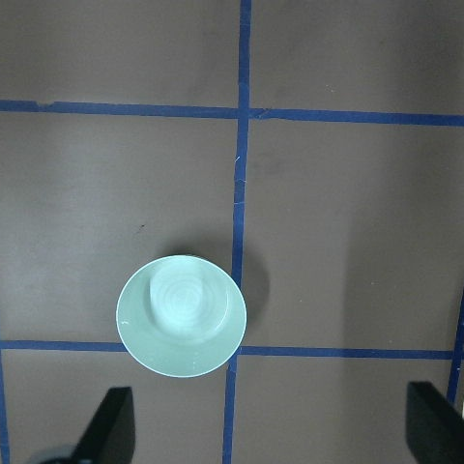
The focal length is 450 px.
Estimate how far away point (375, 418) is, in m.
0.48
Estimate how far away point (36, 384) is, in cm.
46.5
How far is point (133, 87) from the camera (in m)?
0.40
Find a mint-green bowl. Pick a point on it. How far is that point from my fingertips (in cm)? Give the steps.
Where the fingertips would meet: pixel (268, 397), depth ≈ 16.0 cm
Mint-green bowl: pixel (181, 313), depth ≈ 44.9 cm
Forward = object depth - fingertip depth = 44.9 - 16.0 = 28.9 cm
Right of the fingertips ≈ -6.8 cm
Down from the fingertips ≈ 2.5 cm
Total distance = √(forward² + right² + down²) = √(28.9² + (-6.8)² + 2.5²) = 29.8 cm
